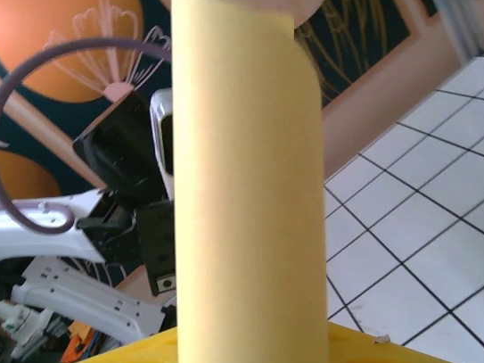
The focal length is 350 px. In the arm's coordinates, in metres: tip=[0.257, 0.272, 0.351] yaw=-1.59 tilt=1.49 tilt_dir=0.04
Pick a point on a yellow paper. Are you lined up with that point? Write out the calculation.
Yellow paper: at (249, 136)
Spot straight below the gripper: below the picture
Error right in the picture ≈ 0.035 m
Error up in the picture ≈ -0.008 m (measured parallel to the ground, though from here the point appears above the landing spot)
Picture right, in the arm's axes = (cos(yaw), sin(yaw)) = (cos(-1.59), sin(-1.59)) = (-0.019, -1.000)
Picture up, in the arm's axes = (-sin(yaw), cos(yaw)) = (1.000, -0.019)
Move = error right · picture right + error up · picture up = 0.035 · (-0.019, -1.000) + (-0.008) · (1.000, -0.019) = (-0.009, -0.035) m
New position = tip + move = (0.257, 0.272) + (-0.009, -0.035) = (0.248, 0.237) m
Length of the move = √((-0.009)² + (-0.035)²) = 0.036 m
Lined up (within 0.02 m)? 0.036 ≥ 0.02, so no
